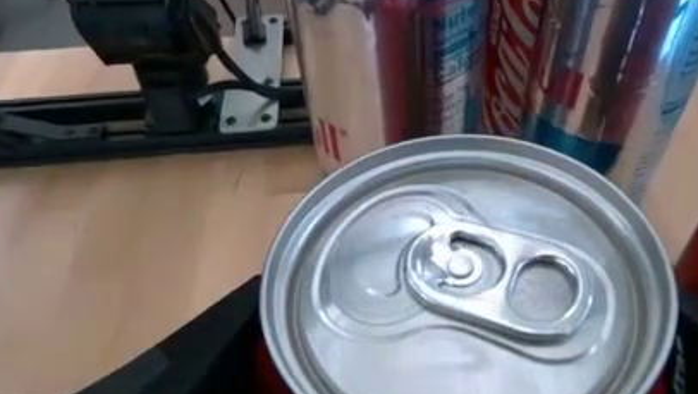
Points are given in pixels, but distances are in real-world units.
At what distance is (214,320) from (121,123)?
50.0cm

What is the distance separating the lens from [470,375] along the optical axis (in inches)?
2.81

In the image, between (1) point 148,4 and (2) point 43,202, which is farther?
(2) point 43,202

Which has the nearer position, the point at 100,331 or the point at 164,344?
the point at 164,344

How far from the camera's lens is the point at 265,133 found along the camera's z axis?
50.7cm

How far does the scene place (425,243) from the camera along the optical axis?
0.086 meters

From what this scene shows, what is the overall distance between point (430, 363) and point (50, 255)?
448 millimetres

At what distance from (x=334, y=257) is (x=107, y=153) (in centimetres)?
48.3

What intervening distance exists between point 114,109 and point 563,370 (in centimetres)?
55.1

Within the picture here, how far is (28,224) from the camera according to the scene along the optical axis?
18.76 inches

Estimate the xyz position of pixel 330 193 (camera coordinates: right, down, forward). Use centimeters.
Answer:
(-0.3, -0.1, 9.3)

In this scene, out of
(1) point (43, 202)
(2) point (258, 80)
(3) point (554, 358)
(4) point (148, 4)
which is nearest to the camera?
(3) point (554, 358)

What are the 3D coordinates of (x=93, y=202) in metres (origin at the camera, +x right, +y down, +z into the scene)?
(-0.212, 0.005, 0.490)

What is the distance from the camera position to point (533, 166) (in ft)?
0.307

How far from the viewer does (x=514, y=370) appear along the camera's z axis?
0.234 ft

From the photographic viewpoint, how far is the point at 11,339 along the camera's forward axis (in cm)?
39.9

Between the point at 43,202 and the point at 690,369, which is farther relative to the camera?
the point at 43,202

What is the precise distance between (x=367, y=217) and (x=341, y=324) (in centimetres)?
1.9

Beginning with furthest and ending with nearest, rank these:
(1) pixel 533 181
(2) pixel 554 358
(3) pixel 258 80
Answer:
(3) pixel 258 80 > (1) pixel 533 181 > (2) pixel 554 358

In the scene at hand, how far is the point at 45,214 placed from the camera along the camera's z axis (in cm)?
48.5

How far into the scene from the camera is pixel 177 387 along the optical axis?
67 millimetres

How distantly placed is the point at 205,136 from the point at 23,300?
189 mm

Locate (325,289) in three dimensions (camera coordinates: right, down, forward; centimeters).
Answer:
(-0.3, 1.4, 8.3)
